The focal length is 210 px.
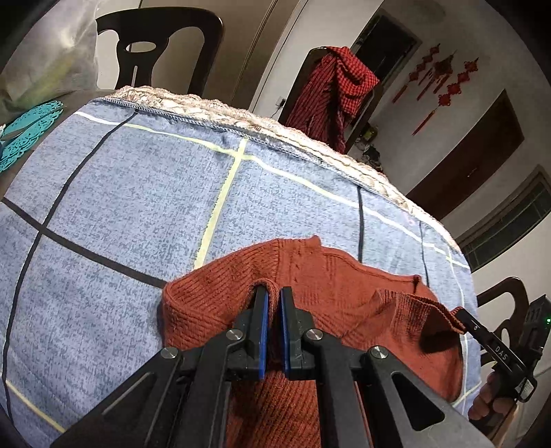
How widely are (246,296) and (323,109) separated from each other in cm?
90.6

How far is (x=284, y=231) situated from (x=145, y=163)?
6.22 inches

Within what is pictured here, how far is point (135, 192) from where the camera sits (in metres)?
0.16

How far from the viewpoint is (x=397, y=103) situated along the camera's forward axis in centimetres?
212.7

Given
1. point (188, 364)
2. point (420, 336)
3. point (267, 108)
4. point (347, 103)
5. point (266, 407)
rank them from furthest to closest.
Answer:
point (267, 108) → point (347, 103) → point (420, 336) → point (266, 407) → point (188, 364)

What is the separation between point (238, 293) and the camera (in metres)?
0.15

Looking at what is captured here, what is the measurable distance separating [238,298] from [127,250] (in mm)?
97

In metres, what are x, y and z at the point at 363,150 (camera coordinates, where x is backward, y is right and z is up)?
(-2.320, 1.144, 1.073)

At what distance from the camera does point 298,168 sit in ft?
0.81

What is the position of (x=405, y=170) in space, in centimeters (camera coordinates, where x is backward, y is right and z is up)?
(-200.8, 154.6, 76.4)

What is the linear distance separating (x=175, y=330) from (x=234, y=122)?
285 millimetres

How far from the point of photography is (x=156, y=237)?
0.509 feet

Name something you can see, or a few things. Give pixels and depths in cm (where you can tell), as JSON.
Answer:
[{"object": "teal mat", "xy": [30, 130]}, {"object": "rust-red knit sweater", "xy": [331, 283], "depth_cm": 19.0}, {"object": "blue checked tablecloth", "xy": [138, 193], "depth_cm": 16.3}]

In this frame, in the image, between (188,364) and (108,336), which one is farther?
(108,336)

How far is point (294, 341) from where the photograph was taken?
0.07 meters

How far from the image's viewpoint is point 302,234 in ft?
0.70

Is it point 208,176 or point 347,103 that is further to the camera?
point 347,103

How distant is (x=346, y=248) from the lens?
232 mm
